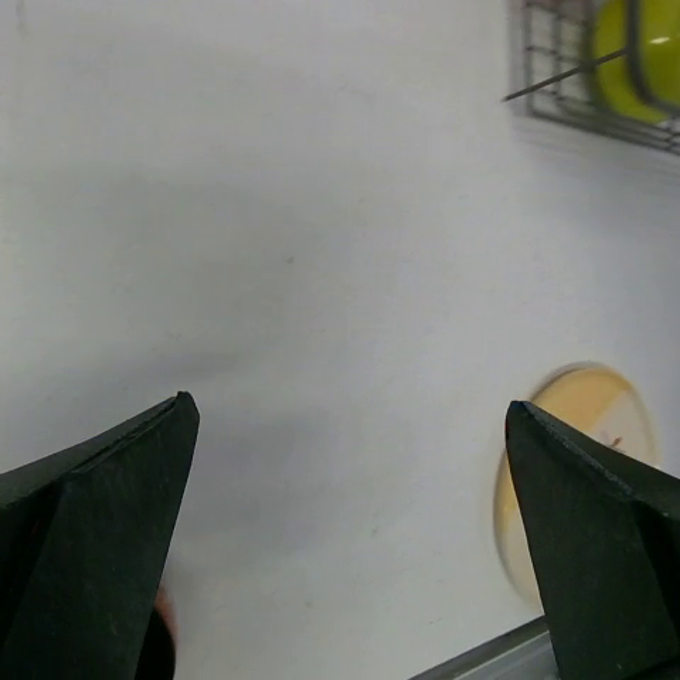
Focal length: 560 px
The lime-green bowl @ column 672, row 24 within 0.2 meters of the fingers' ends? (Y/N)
N
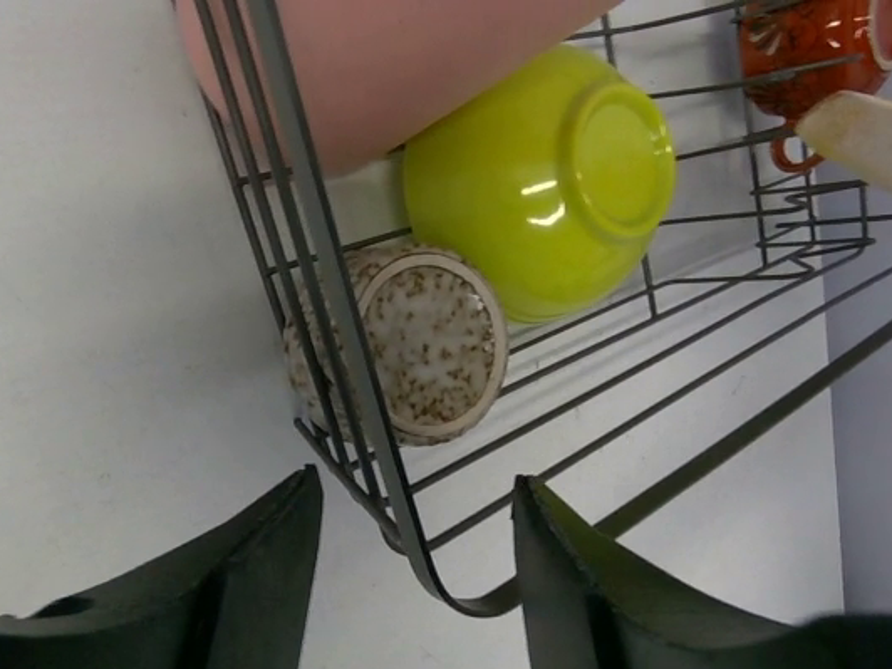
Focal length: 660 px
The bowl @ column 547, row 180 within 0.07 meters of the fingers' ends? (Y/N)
N
